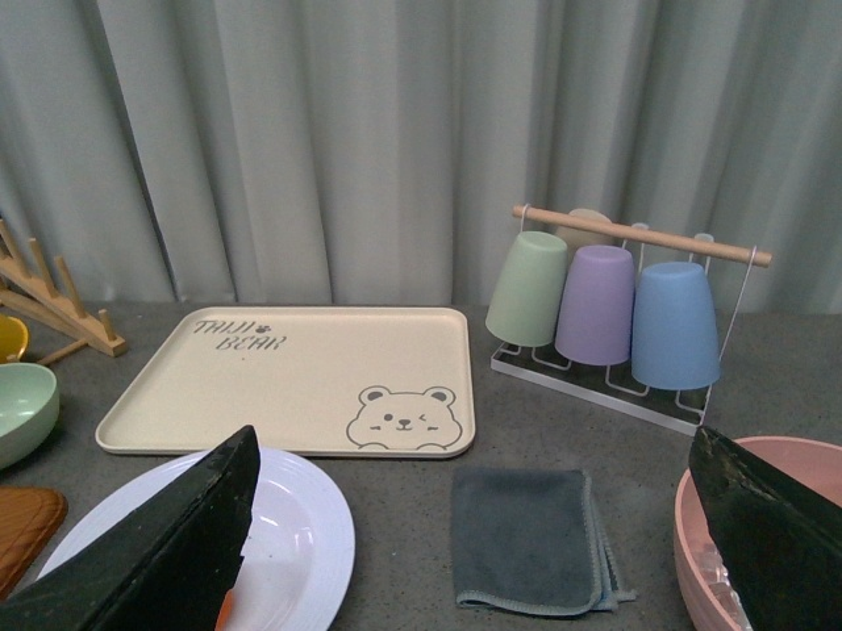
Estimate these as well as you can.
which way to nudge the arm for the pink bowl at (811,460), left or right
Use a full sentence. From the hand's current position, the pink bowl is to the right.
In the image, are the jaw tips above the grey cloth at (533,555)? Yes.
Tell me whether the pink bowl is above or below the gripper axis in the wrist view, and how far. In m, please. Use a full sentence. Relative to where the jaws point in the wrist view, the pink bowl is 0.207 metres down.
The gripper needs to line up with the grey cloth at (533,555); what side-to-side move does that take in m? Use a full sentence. Measured left/right from the fingertips, the grey cloth sits 0.077 metres to the right.
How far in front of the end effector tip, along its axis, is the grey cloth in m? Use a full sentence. Along the gripper's pointing direction, the grey cloth lies ahead of the fingertips by 0.179 metres.
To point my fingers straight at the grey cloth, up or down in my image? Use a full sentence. From the wrist cam's viewpoint, getting the tool on the grey cloth means going down.
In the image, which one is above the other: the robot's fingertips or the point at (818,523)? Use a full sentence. The robot's fingertips appear above the point at (818,523) in the image.
